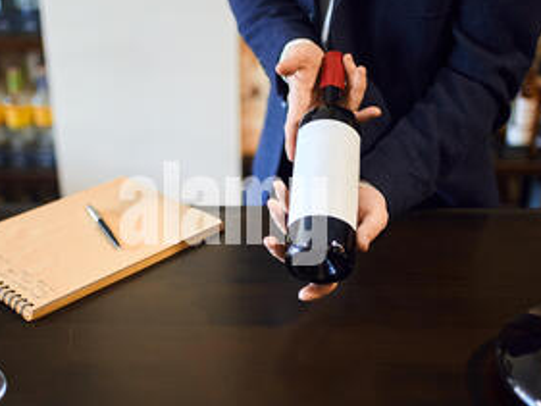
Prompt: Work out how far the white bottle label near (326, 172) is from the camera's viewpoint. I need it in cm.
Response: 108.5 cm

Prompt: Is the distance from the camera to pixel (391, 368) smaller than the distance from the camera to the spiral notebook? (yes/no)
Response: yes

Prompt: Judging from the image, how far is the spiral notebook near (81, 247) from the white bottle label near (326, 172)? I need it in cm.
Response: 32.7 cm

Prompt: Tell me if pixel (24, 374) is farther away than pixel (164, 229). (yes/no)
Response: no

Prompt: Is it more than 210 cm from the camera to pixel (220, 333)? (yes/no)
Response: no

